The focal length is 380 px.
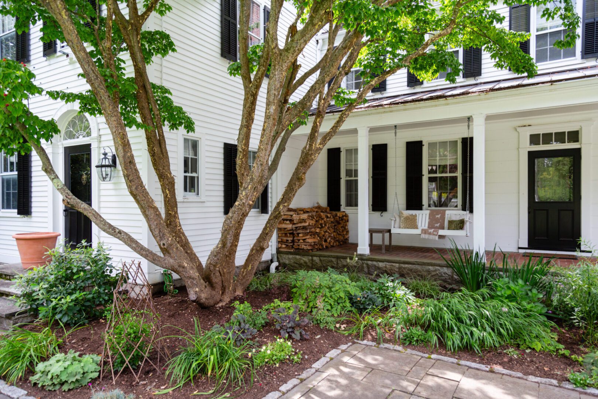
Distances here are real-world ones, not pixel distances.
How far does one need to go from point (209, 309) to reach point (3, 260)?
5.91 metres

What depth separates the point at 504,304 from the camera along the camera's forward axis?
4.36 m

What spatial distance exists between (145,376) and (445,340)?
2.99 meters

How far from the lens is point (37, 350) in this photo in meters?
3.56

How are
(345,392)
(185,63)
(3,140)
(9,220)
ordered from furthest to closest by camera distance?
(9,220), (185,63), (3,140), (345,392)

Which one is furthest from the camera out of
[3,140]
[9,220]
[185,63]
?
[9,220]

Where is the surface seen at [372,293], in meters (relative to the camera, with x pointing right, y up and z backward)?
(1.00, -1.29, -5.15)

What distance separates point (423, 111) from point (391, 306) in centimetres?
350

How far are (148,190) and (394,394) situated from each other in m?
4.42

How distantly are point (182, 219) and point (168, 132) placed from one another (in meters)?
1.45

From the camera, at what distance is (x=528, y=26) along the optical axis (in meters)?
7.54

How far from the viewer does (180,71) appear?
250 inches

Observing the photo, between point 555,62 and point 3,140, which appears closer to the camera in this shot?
point 3,140

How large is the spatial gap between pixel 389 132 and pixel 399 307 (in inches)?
201

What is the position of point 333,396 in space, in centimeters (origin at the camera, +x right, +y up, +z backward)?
(27, -157, -300)

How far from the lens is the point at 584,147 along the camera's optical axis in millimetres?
6910

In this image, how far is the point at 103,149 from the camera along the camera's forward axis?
630 centimetres

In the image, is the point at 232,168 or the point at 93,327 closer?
the point at 93,327

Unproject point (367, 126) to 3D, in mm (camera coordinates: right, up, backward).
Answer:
(1296, 1386, -7117)

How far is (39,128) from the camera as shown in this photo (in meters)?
4.42

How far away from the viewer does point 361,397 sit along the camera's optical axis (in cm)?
298

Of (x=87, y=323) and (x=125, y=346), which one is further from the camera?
(x=87, y=323)

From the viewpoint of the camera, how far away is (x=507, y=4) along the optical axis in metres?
4.99
